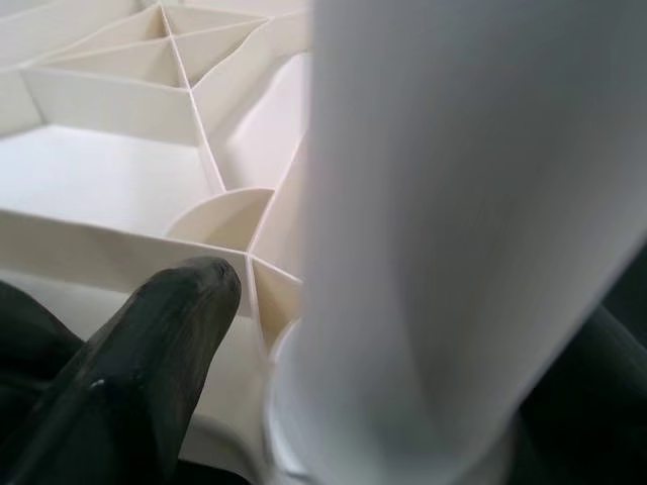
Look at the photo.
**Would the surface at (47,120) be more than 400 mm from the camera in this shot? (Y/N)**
N

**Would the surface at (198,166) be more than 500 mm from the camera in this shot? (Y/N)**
N

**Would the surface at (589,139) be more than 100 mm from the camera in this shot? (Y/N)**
N

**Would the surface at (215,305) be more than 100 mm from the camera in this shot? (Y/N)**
N

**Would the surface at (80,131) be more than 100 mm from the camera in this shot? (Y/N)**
Y

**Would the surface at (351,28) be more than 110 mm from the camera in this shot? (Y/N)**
N

